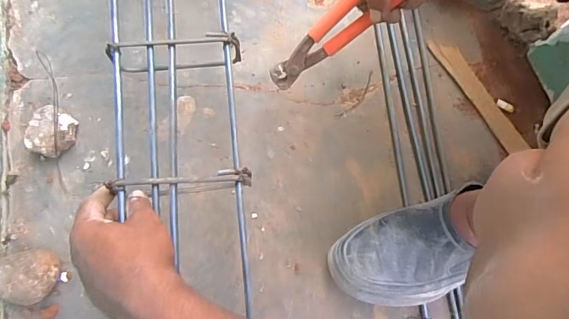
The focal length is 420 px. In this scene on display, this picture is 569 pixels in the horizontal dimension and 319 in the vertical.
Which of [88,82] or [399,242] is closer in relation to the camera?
[399,242]

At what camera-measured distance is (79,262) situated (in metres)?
0.375

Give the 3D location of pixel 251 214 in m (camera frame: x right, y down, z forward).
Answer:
(-0.045, 0.074, 0.572)

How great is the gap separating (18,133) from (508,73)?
2.280ft

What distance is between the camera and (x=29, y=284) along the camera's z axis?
49.2cm

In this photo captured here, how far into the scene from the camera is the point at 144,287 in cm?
33.3

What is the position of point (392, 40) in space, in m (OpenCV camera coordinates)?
(0.156, -0.172, 0.617)

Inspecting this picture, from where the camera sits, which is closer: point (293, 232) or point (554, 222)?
point (554, 222)

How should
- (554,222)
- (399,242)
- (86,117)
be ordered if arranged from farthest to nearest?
(86,117) > (399,242) > (554,222)

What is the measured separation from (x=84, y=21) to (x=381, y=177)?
0.478 metres

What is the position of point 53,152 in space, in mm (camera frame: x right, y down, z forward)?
(-305, -9, 552)

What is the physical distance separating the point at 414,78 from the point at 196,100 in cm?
31.3

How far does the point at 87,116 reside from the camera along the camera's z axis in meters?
0.581

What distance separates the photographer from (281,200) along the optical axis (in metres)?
0.574

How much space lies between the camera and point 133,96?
59.1 centimetres

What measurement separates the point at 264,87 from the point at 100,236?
323mm

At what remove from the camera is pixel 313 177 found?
1.914 ft

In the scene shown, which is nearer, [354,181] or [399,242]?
[399,242]

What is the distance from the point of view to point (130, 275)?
1.122ft

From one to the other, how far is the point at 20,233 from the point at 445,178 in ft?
1.882

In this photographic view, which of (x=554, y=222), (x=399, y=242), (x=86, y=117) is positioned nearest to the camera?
(x=554, y=222)

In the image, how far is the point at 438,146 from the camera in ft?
1.973

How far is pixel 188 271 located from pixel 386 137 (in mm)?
330
